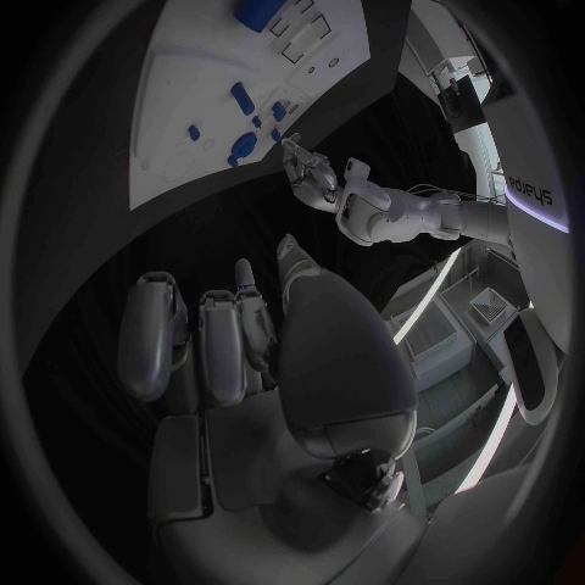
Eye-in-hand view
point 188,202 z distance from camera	0.352 metres
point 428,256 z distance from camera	1.079 metres
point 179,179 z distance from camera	0.242 metres
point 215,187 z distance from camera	0.397 metres
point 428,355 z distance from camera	1.571 metres
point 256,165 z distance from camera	0.465 metres
